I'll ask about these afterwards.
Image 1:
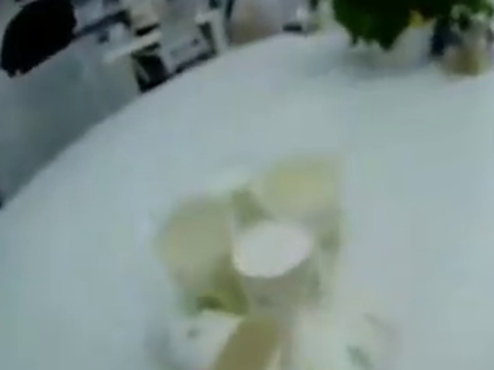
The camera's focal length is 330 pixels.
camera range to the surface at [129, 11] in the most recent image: 371.9cm
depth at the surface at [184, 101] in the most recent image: 76.6cm
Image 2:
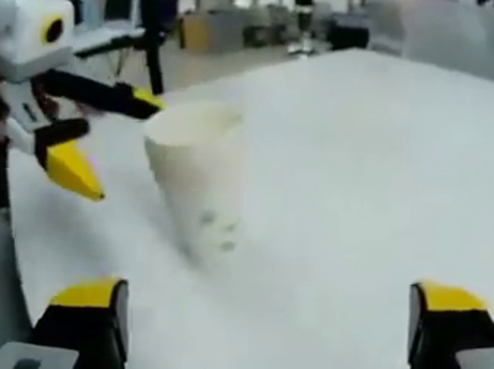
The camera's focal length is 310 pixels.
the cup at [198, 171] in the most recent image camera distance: 19.3cm
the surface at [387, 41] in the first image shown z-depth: 59.9cm
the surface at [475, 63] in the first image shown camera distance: 54.6cm
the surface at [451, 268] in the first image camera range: 23.3cm
